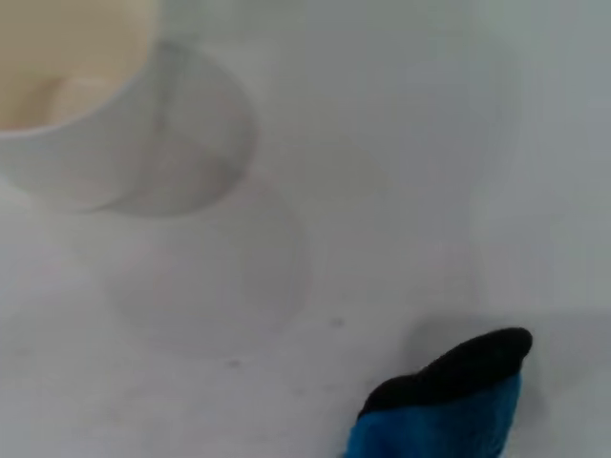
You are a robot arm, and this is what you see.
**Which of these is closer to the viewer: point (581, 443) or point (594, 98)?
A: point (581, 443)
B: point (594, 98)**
A

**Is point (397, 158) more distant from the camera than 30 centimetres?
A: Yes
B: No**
B

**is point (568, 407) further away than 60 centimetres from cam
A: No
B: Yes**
A

